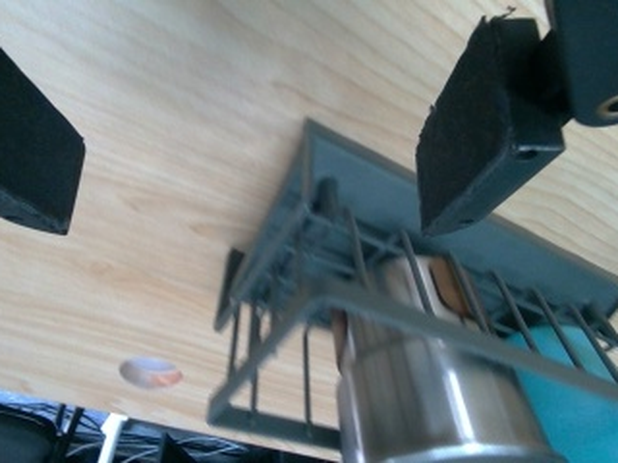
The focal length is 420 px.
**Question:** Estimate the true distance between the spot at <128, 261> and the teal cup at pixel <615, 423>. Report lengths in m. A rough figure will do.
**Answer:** 0.25 m

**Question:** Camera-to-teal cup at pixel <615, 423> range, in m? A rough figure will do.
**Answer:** 0.18 m

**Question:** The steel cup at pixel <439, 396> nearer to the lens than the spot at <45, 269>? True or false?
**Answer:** true

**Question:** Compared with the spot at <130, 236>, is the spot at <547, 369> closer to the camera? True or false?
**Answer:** true

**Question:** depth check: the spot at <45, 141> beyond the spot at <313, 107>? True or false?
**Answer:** false

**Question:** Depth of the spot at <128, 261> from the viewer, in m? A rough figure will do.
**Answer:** 0.25 m

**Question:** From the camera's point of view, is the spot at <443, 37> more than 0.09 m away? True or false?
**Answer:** true

